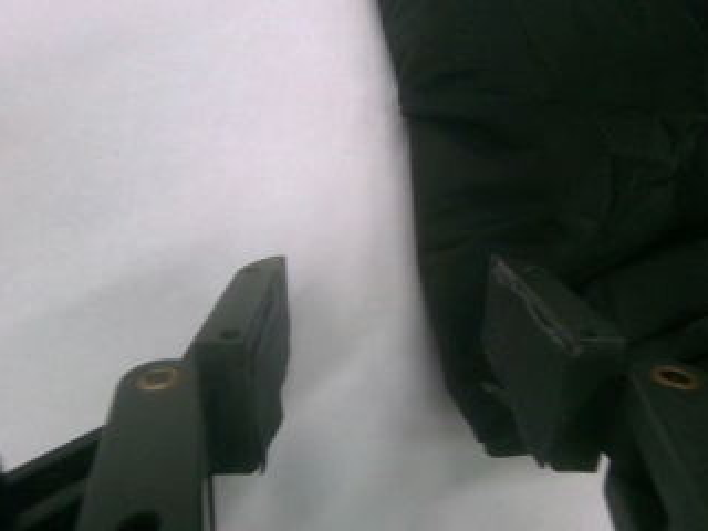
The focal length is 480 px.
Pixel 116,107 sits 0.132 metres from the camera.
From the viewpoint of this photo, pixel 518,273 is 0.093 metres away.
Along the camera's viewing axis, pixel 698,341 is 0.154 metres out.
